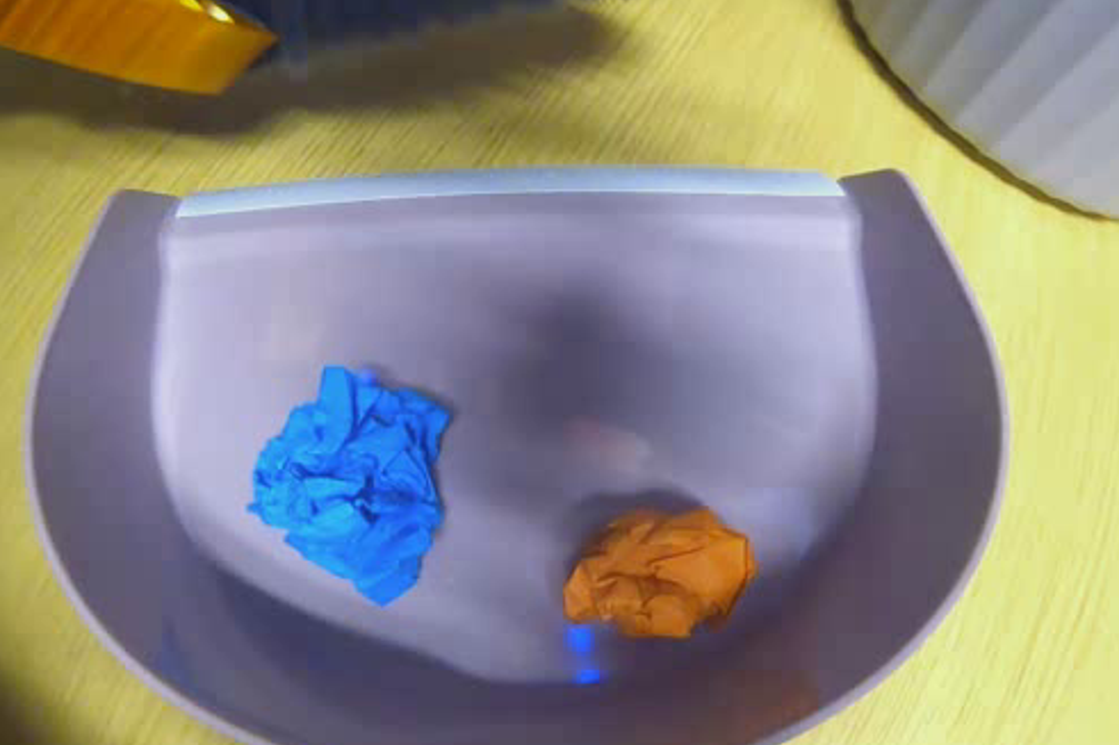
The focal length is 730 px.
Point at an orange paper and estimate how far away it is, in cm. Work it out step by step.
Pixel: (659, 570)
Opposite edges: (570, 574), (753, 574)
Span in pixels = 753 − 570 = 183 px
Physical span ≈ 4.1 cm
Depth = focal length × physical span / span in pixels = 730 × 4.1 / 183 = 16.4 cm
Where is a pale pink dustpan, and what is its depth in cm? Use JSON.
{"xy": [527, 329], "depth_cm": 17.5}
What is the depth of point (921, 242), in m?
0.152
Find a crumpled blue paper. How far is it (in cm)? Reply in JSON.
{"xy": [352, 477], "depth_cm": 16.5}
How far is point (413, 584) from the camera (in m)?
0.164
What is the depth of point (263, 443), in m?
0.170
